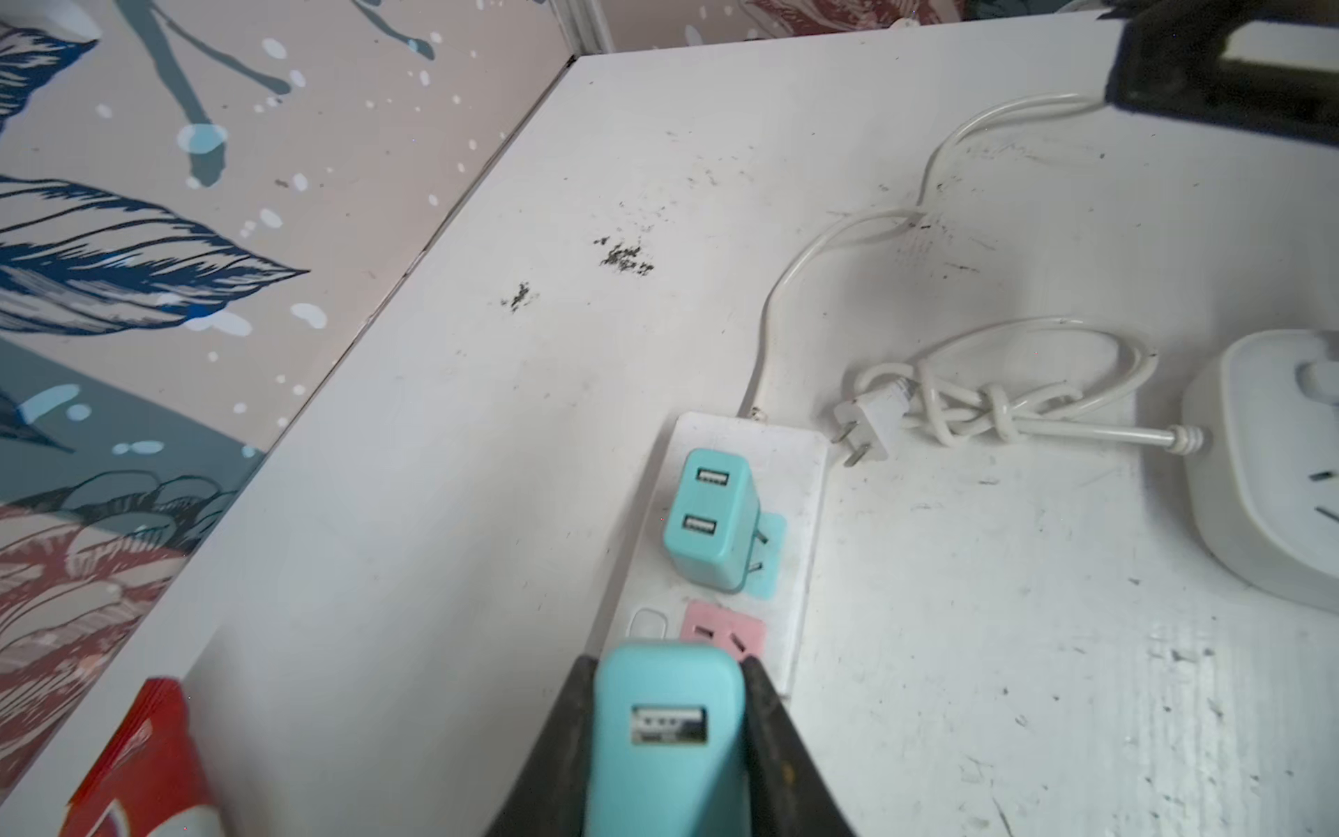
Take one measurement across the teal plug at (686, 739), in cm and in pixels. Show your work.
True size ≈ 2.4 cm
Opposite edges: (591, 739), (743, 739)
Apparent size = 743 − 591 = 152 px
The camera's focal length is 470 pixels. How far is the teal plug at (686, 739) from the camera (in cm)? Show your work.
Depth = focal length × true size / apparent size = 470 × 2.4 / 152 = 7.4 cm
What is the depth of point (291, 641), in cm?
28.8
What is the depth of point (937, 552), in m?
0.213
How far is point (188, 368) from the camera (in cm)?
36.1
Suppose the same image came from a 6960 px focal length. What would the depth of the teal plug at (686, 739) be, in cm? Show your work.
Depth = focal length × true size / apparent size = 6960 × 2.4 / 152 = 109.9 cm
